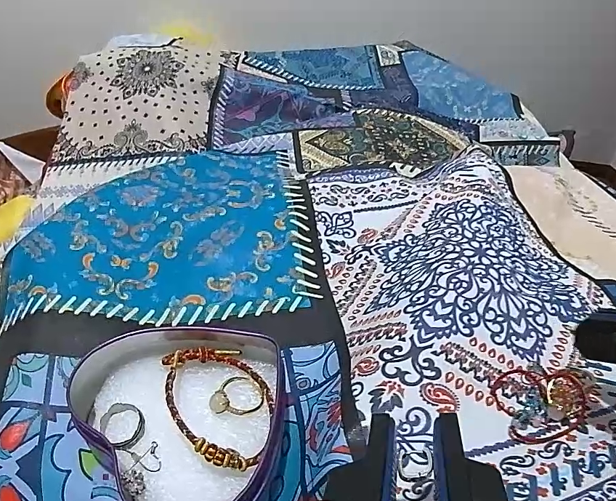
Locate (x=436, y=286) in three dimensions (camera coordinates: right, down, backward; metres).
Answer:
(0.064, 0.018, -0.217)

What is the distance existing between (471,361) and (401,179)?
203mm

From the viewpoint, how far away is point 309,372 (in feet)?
0.732

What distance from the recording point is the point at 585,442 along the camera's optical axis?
0.142 metres

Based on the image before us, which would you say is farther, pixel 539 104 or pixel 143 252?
pixel 539 104

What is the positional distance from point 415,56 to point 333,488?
863 mm

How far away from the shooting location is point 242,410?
0.181 m

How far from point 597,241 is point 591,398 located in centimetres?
19.7

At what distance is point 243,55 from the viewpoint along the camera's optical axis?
0.708 meters

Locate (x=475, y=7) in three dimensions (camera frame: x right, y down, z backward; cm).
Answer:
(54.2, -91.1, -138.0)

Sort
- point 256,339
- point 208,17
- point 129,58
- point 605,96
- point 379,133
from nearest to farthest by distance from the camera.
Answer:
point 256,339 → point 379,133 → point 129,58 → point 208,17 → point 605,96

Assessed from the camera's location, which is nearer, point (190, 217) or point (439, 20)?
point (190, 217)

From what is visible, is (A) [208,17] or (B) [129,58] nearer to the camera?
(B) [129,58]

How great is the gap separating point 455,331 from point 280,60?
0.687 m

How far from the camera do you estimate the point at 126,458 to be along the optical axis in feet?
0.504

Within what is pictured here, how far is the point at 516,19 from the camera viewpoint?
1.418 m

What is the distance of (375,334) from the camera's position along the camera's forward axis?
0.210 m

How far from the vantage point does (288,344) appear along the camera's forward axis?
0.239m

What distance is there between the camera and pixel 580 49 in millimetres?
1516

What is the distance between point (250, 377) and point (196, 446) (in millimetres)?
48

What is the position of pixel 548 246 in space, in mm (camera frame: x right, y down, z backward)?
(164, -6, -276)

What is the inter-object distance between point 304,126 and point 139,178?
0.711 feet

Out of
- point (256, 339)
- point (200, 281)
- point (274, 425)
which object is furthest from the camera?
point (200, 281)
